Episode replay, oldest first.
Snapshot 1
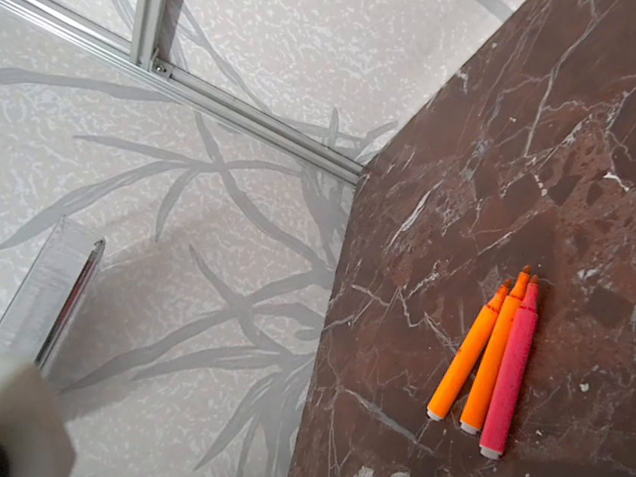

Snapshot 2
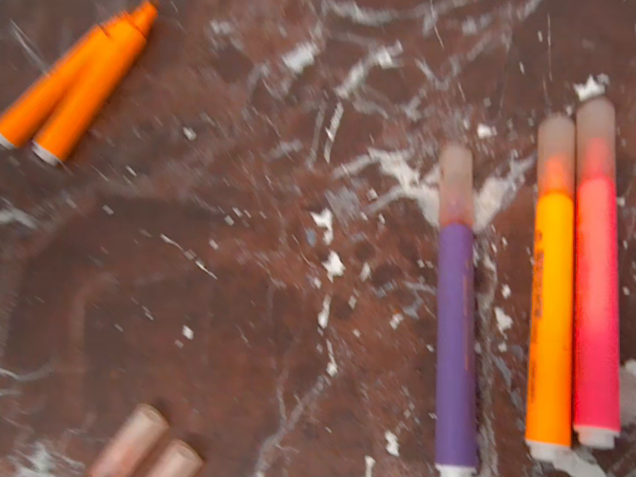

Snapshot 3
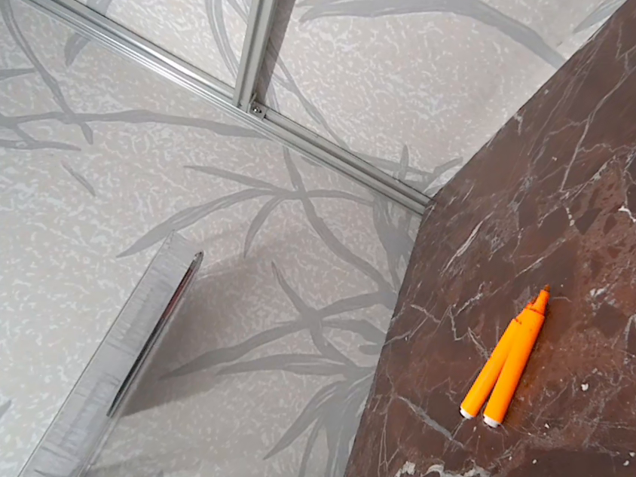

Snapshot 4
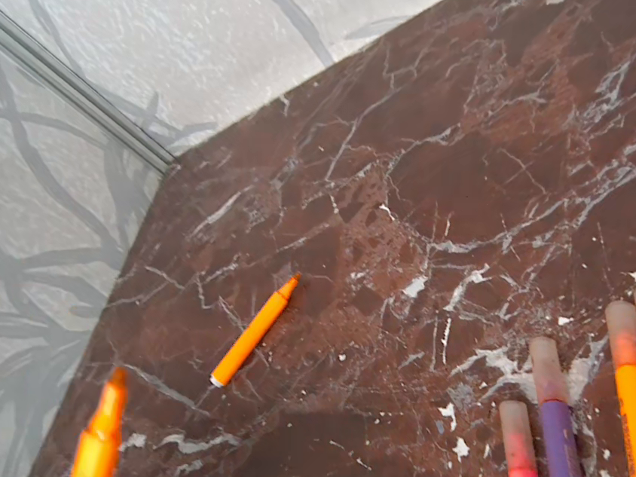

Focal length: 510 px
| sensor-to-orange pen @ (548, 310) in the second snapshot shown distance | 19.2cm |
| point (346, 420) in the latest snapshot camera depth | 36.5cm |
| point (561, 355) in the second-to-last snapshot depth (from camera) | 38.1cm |
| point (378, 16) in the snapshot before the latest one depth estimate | 72.6cm |
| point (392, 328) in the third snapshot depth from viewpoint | 81.9cm |
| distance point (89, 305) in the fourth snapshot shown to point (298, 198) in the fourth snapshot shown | 44.2cm |
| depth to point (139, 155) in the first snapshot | 81.5cm |
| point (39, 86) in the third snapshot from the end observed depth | 35.8cm |
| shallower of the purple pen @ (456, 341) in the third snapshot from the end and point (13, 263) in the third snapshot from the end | the purple pen @ (456, 341) in the third snapshot from the end |
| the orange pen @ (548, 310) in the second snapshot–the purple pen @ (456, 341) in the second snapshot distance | 3.8cm |
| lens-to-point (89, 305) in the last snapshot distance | 82.6cm |
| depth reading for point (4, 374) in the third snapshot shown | 74.2cm |
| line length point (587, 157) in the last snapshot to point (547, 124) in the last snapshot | 5.2cm |
